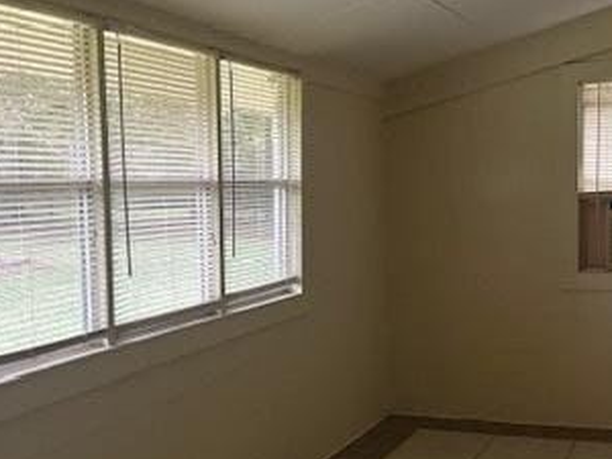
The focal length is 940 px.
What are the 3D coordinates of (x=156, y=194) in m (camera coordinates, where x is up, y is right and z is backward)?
(0.12, -0.53, -3.31)

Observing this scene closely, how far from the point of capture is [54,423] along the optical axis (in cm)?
274

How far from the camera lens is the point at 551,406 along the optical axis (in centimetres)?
553

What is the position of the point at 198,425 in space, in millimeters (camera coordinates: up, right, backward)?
(-759, -415, -3587)

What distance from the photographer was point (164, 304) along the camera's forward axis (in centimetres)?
340

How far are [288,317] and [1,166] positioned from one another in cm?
203

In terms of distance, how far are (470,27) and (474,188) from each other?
1112 millimetres

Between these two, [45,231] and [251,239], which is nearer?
[45,231]

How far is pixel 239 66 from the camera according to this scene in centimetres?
394

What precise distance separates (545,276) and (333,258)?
132 cm

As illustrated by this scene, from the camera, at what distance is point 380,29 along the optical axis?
4.38 m

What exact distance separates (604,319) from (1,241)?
3802 mm

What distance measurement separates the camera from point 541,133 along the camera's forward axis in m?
5.43

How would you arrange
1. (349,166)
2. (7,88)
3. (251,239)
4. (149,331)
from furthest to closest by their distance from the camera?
1. (349,166)
2. (251,239)
3. (149,331)
4. (7,88)

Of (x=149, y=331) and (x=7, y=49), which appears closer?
(x=7, y=49)

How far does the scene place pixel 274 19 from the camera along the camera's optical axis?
377 centimetres

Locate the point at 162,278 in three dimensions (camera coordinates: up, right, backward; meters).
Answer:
(-0.18, -0.52, -3.38)

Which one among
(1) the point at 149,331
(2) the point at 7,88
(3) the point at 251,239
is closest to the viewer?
(2) the point at 7,88

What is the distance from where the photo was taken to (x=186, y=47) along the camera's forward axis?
11.5ft

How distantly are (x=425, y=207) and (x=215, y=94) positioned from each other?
2.28 meters

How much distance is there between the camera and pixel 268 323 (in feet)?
13.6

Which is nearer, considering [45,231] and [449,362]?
[45,231]

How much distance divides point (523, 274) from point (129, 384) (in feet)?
9.90
